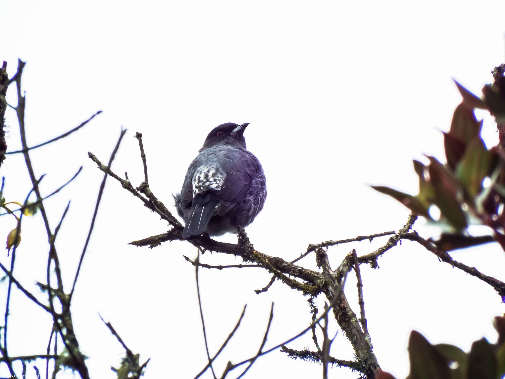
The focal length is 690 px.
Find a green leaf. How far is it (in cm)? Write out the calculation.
Pixel: (447, 194)
Edge pixels: (432, 156), (461, 229)
Apparent size = sqrt((461 - 432)^2 + (229 - 156)^2) = 79 px
Actual size ≈ 8.2 cm
Distance = focal length * actual size / apparent size = 690 * 8.2 / 79 = 71.6 cm
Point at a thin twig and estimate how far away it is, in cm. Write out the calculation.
Pixel: (95, 212)
Edge pixels: (67, 301), (122, 130)
Apparent size = sqrt((122 - 67)^2 + (301 - 130)^2) = 180 px
Actual size ≈ 21.7 cm
Distance = focal length * actual size / apparent size = 690 * 21.7 / 180 = 83.2 cm
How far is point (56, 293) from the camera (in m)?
0.845
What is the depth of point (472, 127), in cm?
75.6
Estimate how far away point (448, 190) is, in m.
0.732
